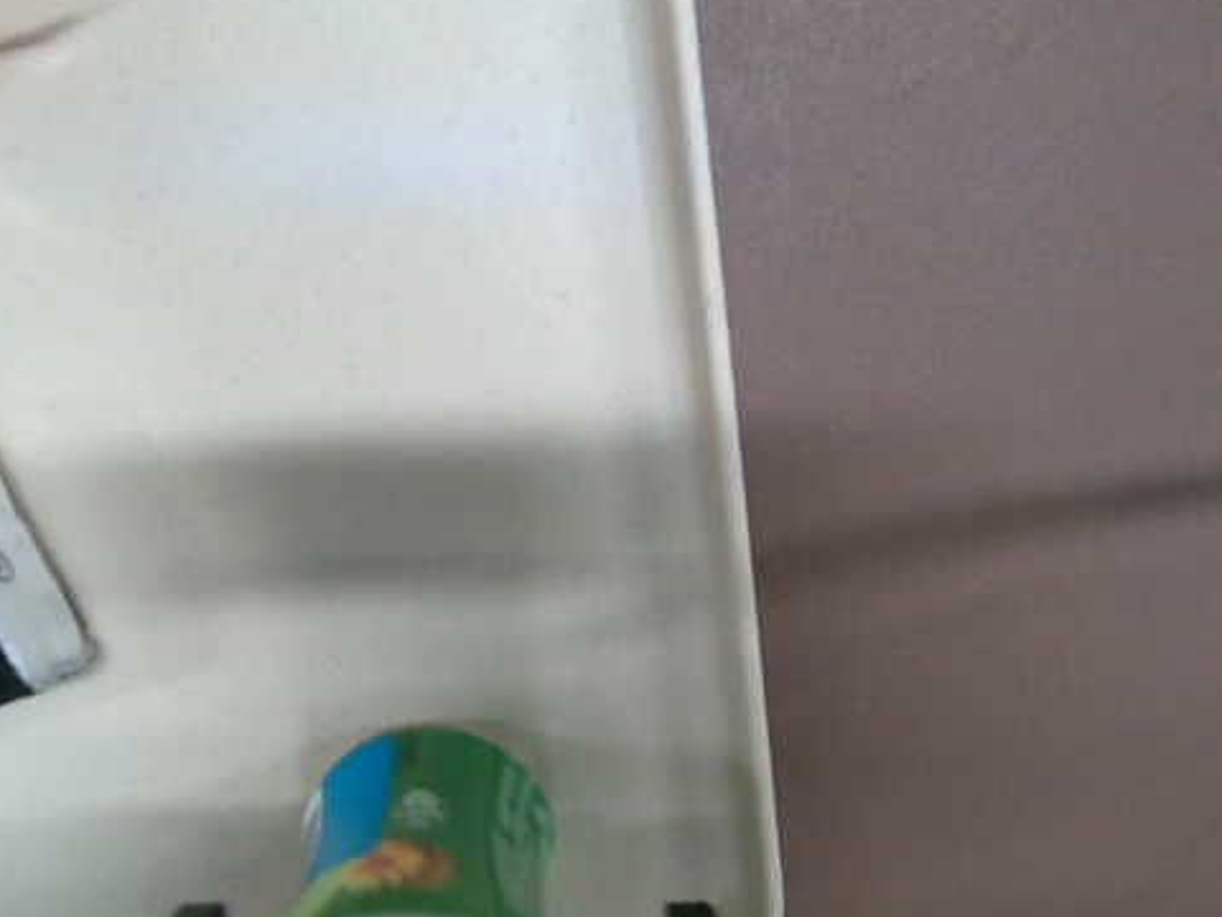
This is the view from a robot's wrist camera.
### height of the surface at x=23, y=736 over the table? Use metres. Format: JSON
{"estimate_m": 0.000}

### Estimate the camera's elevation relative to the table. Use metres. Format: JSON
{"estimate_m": 0.182}

